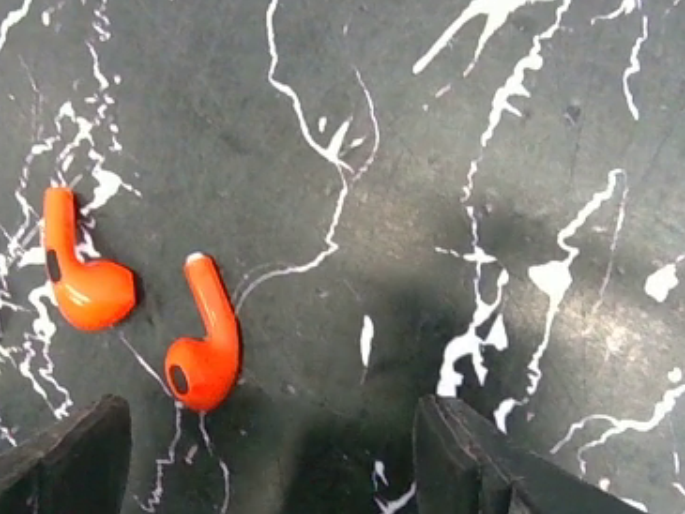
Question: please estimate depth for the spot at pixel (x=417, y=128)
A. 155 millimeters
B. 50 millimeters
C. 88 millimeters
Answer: A

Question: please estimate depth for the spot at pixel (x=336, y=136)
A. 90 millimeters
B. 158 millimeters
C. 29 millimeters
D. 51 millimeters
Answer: B

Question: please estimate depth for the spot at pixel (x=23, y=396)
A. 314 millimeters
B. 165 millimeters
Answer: B

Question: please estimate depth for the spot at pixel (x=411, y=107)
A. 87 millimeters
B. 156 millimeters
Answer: B

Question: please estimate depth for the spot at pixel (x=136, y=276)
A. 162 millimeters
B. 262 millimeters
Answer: A

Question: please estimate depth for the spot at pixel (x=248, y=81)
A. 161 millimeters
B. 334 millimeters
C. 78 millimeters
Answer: A

